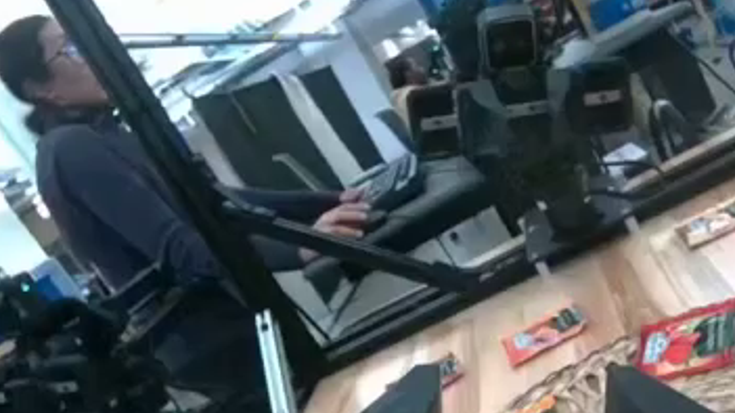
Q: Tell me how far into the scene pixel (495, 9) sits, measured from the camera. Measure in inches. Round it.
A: 23
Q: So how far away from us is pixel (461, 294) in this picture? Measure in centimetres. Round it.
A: 76
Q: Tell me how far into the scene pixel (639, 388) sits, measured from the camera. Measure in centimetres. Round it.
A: 9
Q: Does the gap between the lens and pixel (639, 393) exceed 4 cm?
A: yes
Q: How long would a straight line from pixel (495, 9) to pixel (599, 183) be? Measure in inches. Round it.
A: 11
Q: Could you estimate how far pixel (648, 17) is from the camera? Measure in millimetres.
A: 1091
